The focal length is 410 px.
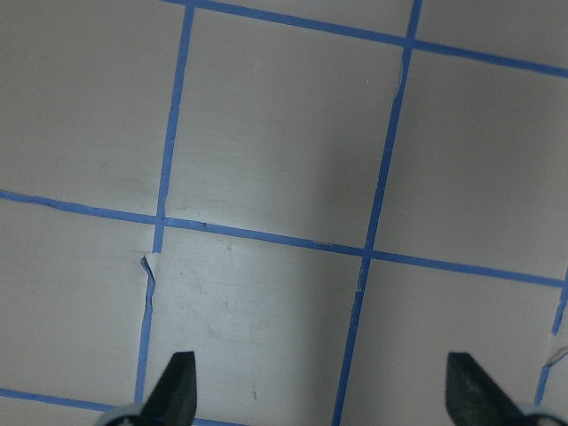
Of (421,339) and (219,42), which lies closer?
(219,42)

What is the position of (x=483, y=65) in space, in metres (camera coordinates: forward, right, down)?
(0.458, 0.218, -0.164)

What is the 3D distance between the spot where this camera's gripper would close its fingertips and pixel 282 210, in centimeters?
32.6

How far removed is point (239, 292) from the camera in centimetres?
49.3

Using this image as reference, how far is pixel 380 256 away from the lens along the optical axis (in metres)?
0.485

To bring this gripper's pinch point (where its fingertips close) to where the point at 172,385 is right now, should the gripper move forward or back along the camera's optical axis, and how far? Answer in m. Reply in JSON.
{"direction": "back", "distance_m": 0.039}

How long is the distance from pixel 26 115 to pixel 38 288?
0.673 feet

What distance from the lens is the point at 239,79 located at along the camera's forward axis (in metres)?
0.462

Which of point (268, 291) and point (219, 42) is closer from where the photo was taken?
point (219, 42)

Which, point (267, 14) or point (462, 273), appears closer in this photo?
point (267, 14)

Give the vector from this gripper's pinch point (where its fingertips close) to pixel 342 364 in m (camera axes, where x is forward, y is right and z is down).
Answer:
(0.342, 0.054, 0.128)

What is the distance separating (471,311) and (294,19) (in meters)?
0.397

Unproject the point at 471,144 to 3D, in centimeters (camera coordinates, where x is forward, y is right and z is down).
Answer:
(46.9, 21.0, -7.8)

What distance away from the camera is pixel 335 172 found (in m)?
0.474

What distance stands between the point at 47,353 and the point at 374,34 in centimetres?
54.4

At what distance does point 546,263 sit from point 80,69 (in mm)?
584

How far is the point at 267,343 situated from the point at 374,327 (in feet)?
0.428

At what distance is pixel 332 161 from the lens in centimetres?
47.2

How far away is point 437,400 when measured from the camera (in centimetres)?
50.6

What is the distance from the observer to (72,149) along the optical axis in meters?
0.474

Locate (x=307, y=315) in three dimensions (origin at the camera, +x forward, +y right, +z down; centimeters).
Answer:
(49.5, 2.4, 12.5)

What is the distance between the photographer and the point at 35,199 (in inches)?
18.91

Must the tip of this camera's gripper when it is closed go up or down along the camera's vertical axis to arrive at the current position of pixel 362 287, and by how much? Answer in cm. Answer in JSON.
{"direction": "down", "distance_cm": 3.1}

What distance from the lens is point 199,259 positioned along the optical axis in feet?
1.603

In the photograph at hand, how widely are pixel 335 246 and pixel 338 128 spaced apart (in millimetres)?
137
